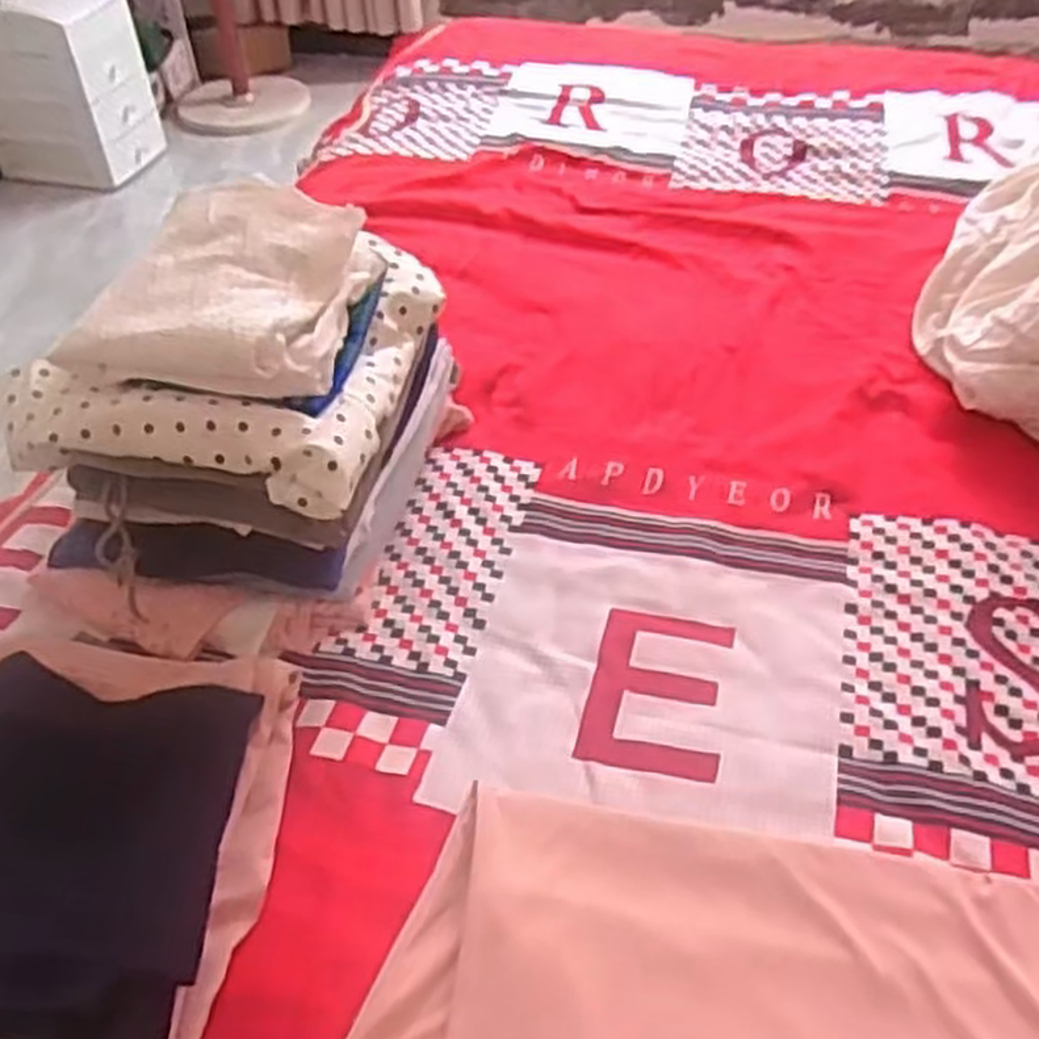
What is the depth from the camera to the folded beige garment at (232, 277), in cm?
81.0
